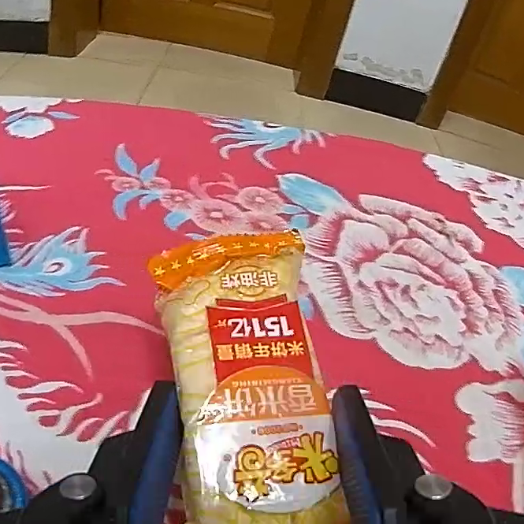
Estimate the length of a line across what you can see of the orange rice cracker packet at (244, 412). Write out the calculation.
True size ≈ 3.5 cm
Edges: (182, 416), (328, 407)
Size in pixels = √((328 - 182)² + (416 - 407)²) = 146 px
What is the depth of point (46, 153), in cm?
22.6
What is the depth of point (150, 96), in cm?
138.4
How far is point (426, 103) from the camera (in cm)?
159.5
